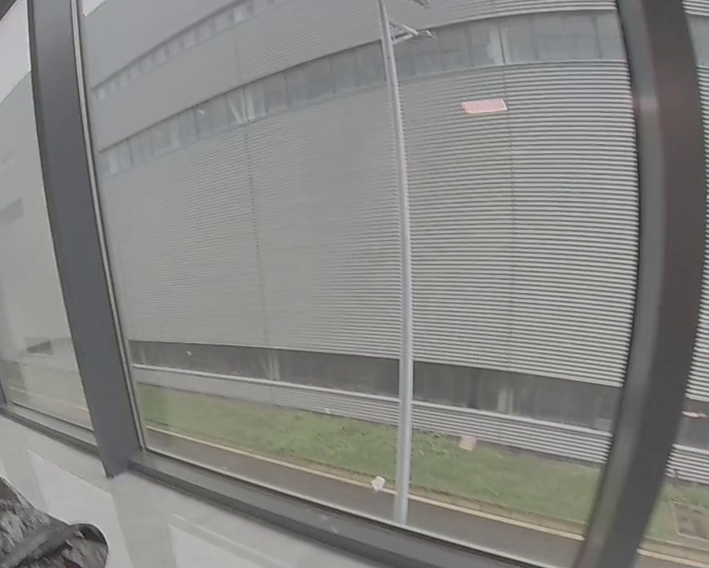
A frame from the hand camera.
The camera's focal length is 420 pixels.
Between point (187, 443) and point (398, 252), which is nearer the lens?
I'd say point (398, 252).

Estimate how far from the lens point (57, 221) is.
Maybe 113.6 centimeters.

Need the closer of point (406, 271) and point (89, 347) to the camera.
I'd say point (406, 271).

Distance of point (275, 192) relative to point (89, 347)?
My estimate is 81.2 centimeters.

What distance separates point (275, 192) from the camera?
96.8 centimeters or so.

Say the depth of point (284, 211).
It's about 96.4 centimeters away.

